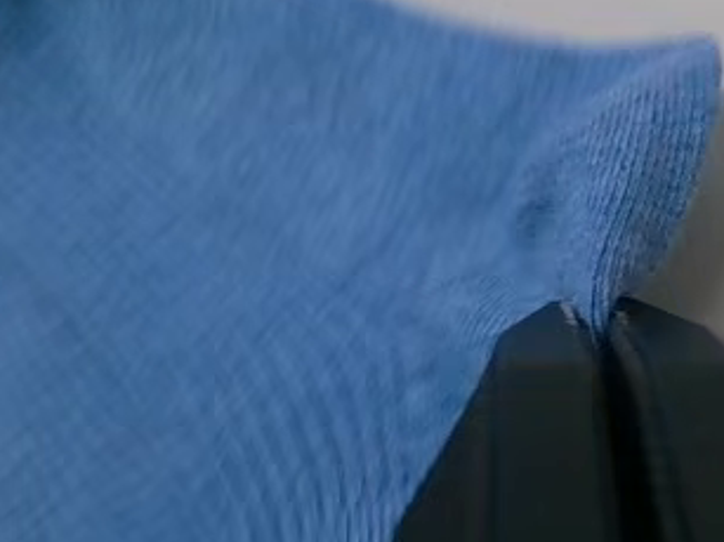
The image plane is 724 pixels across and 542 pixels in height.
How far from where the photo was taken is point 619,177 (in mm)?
92

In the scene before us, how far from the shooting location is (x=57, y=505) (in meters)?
0.138

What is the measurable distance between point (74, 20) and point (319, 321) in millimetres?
85

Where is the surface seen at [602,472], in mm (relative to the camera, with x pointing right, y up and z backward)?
(17, -15, -65)

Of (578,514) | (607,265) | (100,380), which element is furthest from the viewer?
(100,380)

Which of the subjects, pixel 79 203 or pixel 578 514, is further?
pixel 79 203

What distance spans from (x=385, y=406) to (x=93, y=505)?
0.049 meters

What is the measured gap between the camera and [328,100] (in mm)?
130

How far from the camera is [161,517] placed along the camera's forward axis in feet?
0.413

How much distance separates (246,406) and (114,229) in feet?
0.144

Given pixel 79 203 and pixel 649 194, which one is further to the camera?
pixel 79 203

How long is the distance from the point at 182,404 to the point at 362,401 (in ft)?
0.098

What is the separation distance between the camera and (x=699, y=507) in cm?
6.1

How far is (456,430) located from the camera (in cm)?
7.2

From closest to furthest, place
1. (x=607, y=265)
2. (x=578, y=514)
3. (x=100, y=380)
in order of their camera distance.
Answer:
(x=578, y=514) → (x=607, y=265) → (x=100, y=380)

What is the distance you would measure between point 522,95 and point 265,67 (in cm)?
4.4

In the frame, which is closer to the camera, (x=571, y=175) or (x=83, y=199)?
(x=571, y=175)

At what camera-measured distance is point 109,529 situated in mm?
131

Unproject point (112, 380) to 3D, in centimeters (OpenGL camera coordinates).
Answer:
(-3.5, -1.5, -13.9)

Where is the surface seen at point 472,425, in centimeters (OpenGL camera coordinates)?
(0.9, -1.2, -7.2)

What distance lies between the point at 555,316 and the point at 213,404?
0.059 m

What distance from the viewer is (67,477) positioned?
13.8 centimetres

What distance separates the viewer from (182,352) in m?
0.133
